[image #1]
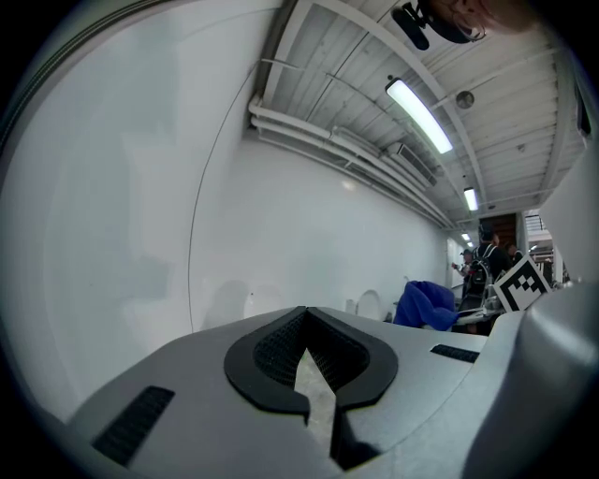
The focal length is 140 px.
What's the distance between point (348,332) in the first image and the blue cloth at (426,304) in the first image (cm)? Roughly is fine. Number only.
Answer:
16
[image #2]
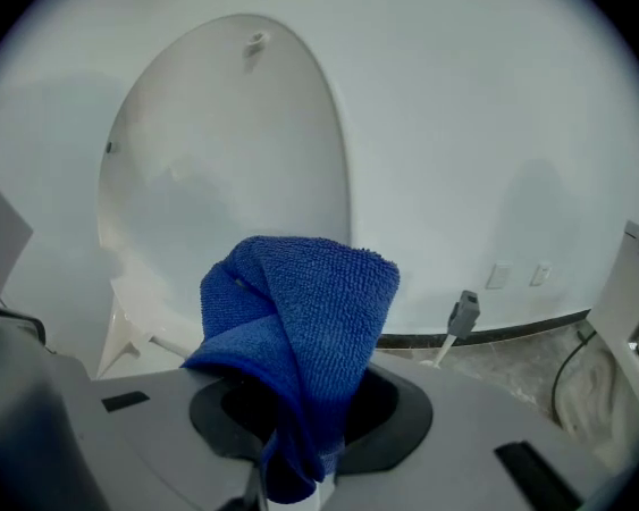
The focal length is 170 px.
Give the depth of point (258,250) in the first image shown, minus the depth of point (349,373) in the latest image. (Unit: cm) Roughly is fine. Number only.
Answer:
143
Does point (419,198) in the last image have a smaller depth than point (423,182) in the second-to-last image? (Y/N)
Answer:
Y
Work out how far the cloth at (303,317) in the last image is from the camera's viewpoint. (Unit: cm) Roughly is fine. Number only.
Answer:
7
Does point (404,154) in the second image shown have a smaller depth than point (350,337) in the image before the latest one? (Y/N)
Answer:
N
